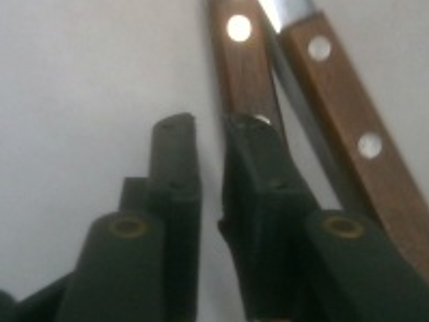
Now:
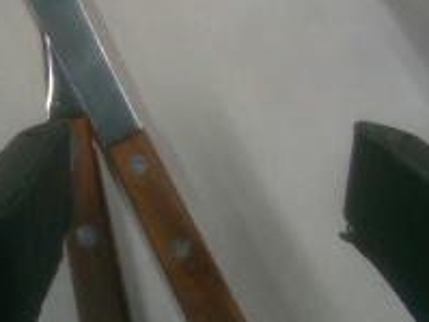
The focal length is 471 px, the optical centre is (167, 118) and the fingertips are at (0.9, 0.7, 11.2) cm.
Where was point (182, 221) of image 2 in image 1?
[373, 113]
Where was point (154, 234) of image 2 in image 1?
[339, 125]
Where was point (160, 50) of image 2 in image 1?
out of view
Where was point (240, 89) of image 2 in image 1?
out of view
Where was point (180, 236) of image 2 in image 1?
[370, 130]
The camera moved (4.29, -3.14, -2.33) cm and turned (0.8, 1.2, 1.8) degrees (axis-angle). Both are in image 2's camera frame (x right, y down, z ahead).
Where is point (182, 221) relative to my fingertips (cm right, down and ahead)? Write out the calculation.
Same point in image 1: (373, 113)
Lens distortion: small
Without the rotation = (373, 113) rotated by (-0.8, -1.2, -1.8) degrees = (361, 113)
Disparity in x = 361 - 182 = 179 px
Pixels from centre = 361 - 167 = 194 px
Depth = (focal length * move right - pixels from centre * move ahead) / disparity = (471 * 4.29 - 194 * (-2.33)) / 179 = (2020.59 - (-452.02)) / 179 = 2472.61 / 179 = 13.8 cm
Right of the camera = (x - centre x) * depth / focal length = (182 - 167) * 13.8 / 471 = 0.4 cm
Down from the camera = (y - centre y) * depth / focal length = (221 - 118) * 13.8 / 471 = 3.0 cm
From the fingertips = (right, down, depth) - fingertips = (0.4, 3.0, 13.8) - (0.9, 0.7, 11.2) = (-0.5, 2.3, 2.6) cm
Between the fingers? no
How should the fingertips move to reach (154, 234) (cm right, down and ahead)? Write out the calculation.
Same point in image 1: (339, 125)
Lens distortion: small
Without the rotation = (339, 125) rotated by (-0.8, -1.2, -1.8) degrees = (328, 126)
Disparity in x = 328 - 154 = 174 px
Pixels from centre = 328 - 167 = 161 px
Depth = (focal length * move right - pixels from centre * move ahead) / disparity = (471 * 4.29 - 161 * (-2.33)) / 174 = (2020.59 - (-375.13)) / 174 = 2395.72 / 174 = 13.8 cm
Right of the camera = (x - centre x) * depth / focal length = (154 - 167) * 13.8 / 471 = -0.4 cm
Down from the camera = (y - centre y) * depth / focal length = (234 - 118) * 13.8 / 471 = 3.4 cm
From the fingertips = (right, down, depth) - fingertips = (-0.4, 3.4, 13.8) - (0.9, 0.7, 11.2) = (-1.3, 2.7, 2.6) cm
Between the fingers? no
